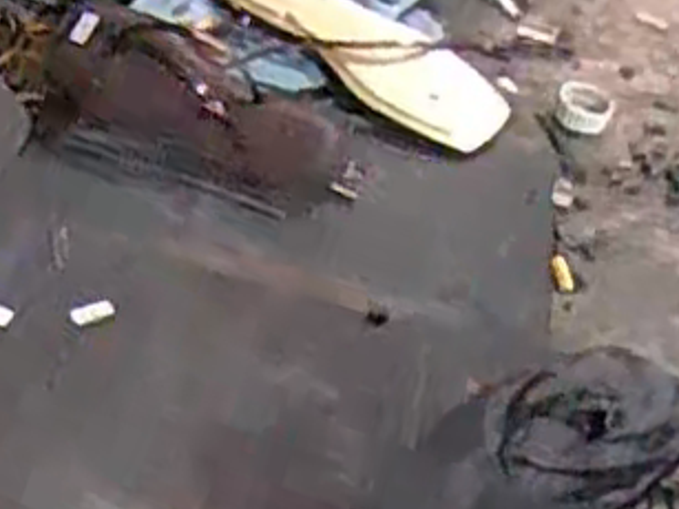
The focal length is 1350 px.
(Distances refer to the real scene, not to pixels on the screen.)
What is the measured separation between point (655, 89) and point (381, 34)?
0.23 meters

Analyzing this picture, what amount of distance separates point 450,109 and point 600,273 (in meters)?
0.17

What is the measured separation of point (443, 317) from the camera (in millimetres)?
805

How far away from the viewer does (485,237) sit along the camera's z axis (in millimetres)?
869

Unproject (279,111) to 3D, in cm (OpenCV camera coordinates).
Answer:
(-4.1, -9.7, 92.0)

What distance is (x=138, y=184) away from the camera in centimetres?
82.3

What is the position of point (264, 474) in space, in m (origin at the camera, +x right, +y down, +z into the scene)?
(-0.039, 0.113, 0.710)

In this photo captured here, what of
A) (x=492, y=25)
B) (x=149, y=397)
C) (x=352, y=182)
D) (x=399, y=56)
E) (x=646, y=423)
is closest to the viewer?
(x=646, y=423)

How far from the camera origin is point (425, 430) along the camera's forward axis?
2.392 feet

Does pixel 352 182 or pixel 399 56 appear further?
pixel 399 56

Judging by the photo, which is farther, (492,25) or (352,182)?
(492,25)

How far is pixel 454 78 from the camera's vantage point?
1.01 m

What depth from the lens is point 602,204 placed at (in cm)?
96.5

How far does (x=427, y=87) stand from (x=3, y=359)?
1.304ft

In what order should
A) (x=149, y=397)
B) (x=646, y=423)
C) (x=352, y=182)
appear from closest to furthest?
(x=646, y=423) < (x=149, y=397) < (x=352, y=182)

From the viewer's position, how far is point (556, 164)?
981 mm

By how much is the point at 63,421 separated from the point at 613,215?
0.43 metres

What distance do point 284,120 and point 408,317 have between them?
0.19 meters

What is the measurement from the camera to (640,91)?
42.08 inches

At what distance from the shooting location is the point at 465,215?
89.2 cm

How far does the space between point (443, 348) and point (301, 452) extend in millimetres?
114

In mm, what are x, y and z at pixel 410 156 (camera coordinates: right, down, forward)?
(49, -68, 942)

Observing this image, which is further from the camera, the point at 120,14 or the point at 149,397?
the point at 120,14
